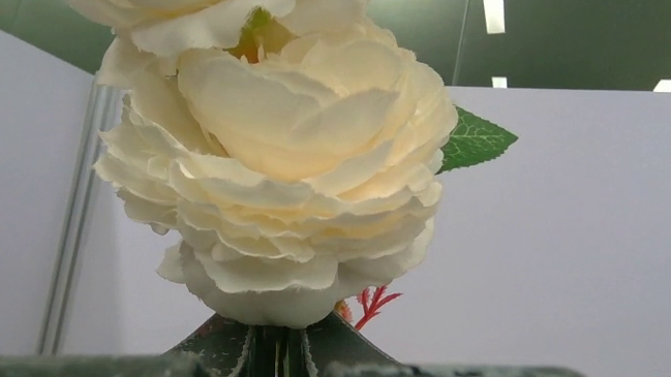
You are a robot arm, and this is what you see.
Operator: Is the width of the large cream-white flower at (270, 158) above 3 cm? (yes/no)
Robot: yes
